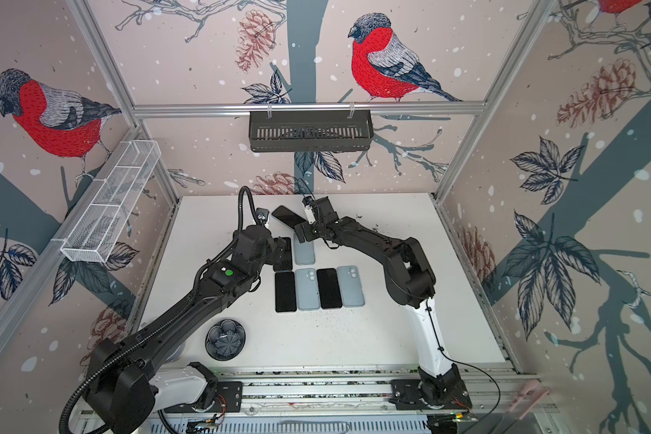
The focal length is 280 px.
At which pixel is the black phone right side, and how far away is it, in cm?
(327, 282), 96.9 cm
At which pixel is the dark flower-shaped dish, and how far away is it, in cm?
(224, 340), 83.7 cm
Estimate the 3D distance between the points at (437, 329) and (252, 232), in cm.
47.3
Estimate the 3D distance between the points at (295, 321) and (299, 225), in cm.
31.4
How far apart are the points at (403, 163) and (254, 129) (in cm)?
64.1
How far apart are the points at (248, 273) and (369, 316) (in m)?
0.51
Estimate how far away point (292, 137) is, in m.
1.09
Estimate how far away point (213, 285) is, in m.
0.54
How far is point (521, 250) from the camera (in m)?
0.81
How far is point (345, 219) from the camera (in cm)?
81.2
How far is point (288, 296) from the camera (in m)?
0.94
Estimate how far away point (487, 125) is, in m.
0.98
